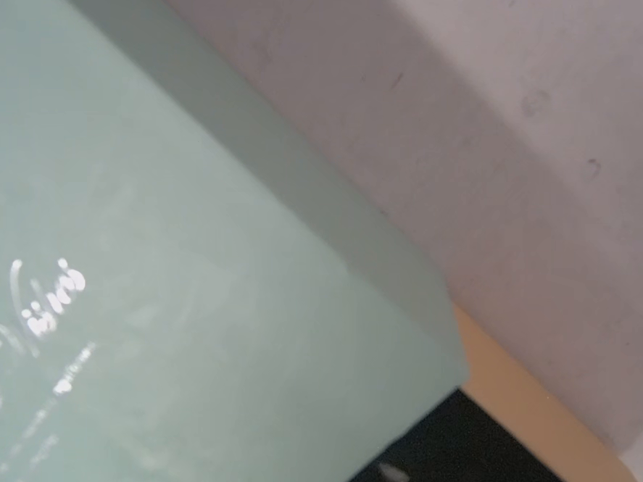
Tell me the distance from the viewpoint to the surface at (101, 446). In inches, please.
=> 2.8 inches.
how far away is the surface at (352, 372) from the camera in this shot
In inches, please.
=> 2.6 inches.
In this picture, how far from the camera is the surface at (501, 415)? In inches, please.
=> 3.1 inches.
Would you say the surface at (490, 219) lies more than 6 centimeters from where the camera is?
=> Yep.
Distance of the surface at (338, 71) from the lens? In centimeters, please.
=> 8.7 centimeters.
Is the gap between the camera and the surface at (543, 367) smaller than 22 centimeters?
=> Yep.
